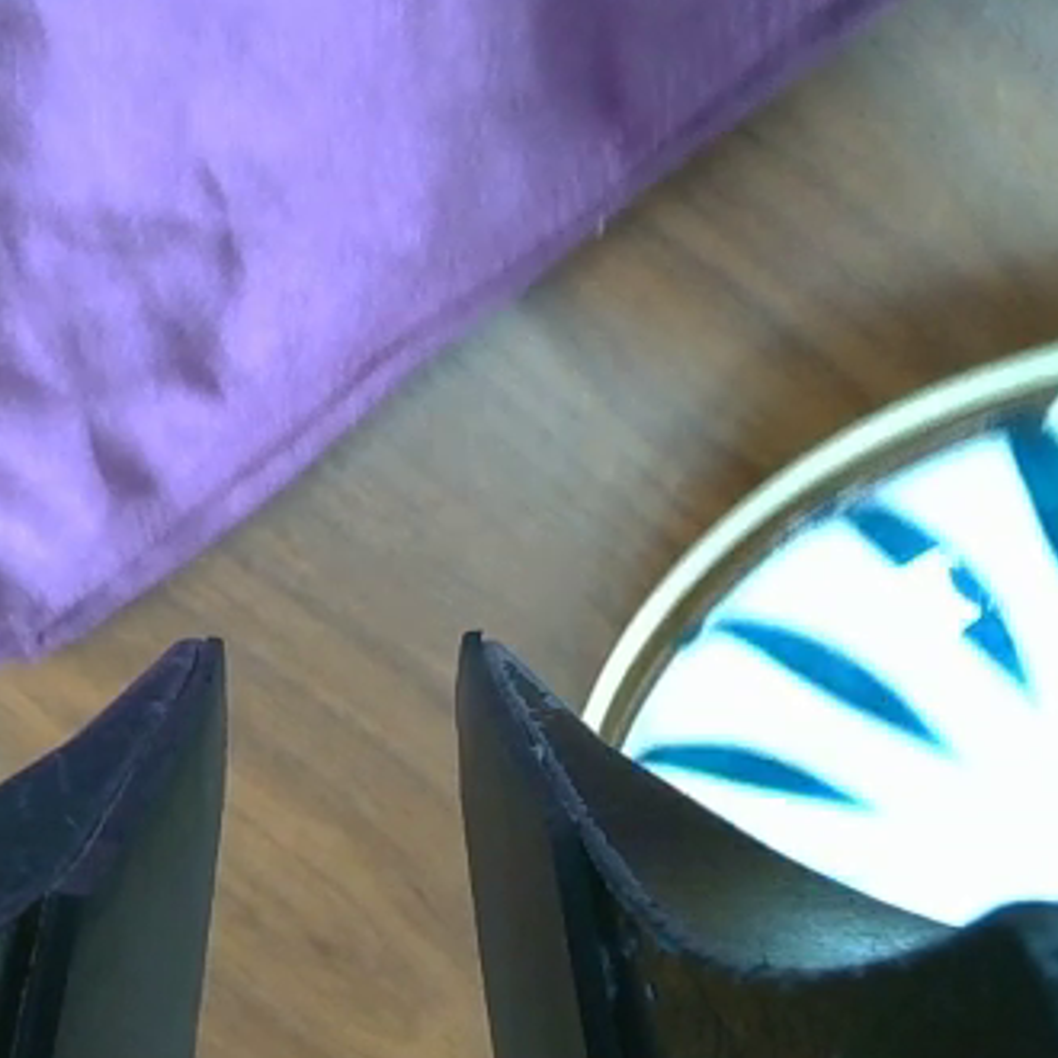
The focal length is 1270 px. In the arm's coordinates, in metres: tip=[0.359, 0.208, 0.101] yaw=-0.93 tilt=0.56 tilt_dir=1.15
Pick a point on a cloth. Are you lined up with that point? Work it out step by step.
Cloth: at (72, 97)
Going straight down, the gripper lands at: (489, 423)
Offset right in the picture ≈ -0.078 m
Offset up in the picture ≈ 0.056 m
Picture right, in the arm's axes = (cos(yaw), sin(yaw)) = (cos(-0.93), sin(-0.93)) = (0.598, -0.802)
Picture up, in the arm's axes = (-sin(yaw), cos(yaw)) = (0.802, 0.598)
Move = offset right * picture right + offset up * picture up = -0.078 * (0.598, -0.802) + 0.056 * (0.802, 0.598) = (-0.002, 0.096) m
Target = tip + move = (0.359, 0.208) + (-0.002, 0.096) = (0.357, 0.304) m
Distance to move = sqrt((-0.002)^2 + 0.096^2) = 0.096 m
Lined up (within 0.02 m)? 0.096 >= 0.02, so no
